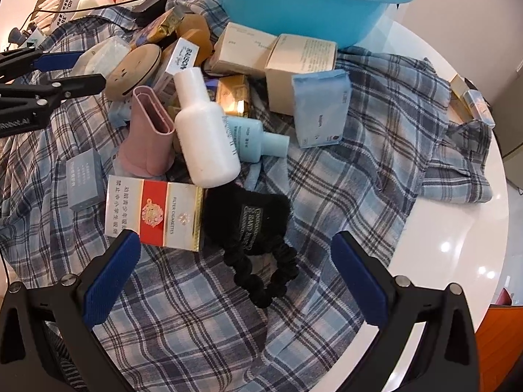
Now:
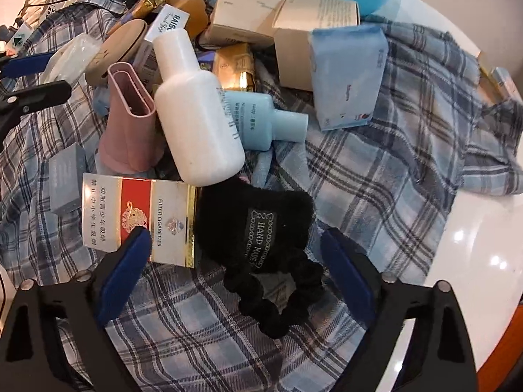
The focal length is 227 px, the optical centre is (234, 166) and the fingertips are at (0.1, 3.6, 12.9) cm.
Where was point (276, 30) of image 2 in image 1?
[268, 70]
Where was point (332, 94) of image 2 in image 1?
[308, 121]
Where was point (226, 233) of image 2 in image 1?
[226, 222]
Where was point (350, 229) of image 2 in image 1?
[319, 224]
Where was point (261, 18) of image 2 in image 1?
[257, 56]
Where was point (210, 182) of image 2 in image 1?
[214, 185]
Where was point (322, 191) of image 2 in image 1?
[299, 195]
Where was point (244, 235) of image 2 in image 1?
[239, 224]
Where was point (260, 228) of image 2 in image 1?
[250, 219]
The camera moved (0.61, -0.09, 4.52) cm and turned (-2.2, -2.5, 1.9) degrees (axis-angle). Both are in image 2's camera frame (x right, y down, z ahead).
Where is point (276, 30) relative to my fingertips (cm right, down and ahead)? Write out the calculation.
In image 1: (268, 70)
Lens distortion: too large to triangulate
Depth by eye ≈ 12.2 cm
Right of the camera ≈ 2.7 cm
Down from the camera ≈ -8.5 cm
From the fingertips = (right, down, depth) − fingertips = (2.7, -8.5, 12.2) − (0.1, 3.6, 12.9) = (2.6, -12.1, -0.7) cm
Between the fingers? no
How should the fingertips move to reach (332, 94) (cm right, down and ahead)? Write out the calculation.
In image 1: (308, 121)
Lens distortion: too large to triangulate
Depth by eye ≈ 12.0 cm
Right of the camera ≈ 5.8 cm
Down from the camera ≈ -4.3 cm
From the fingertips = (right, down, depth) − fingertips = (5.8, -4.3, 12.0) − (0.1, 3.6, 12.9) = (5.7, -7.9, -0.9) cm
Between the fingers? no
